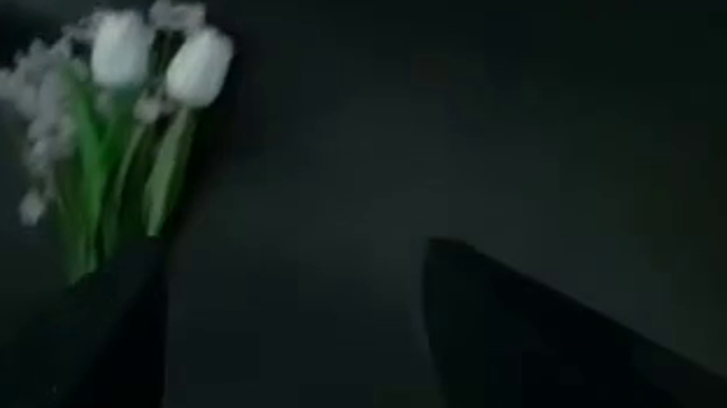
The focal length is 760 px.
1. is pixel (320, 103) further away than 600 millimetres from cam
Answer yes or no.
no
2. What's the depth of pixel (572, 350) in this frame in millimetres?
about 76 millimetres
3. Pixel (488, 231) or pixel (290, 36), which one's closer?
pixel (488, 231)
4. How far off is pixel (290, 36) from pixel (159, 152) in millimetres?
about 110 millimetres
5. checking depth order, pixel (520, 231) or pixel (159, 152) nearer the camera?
pixel (520, 231)
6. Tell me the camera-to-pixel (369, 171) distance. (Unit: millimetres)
about 404 millimetres
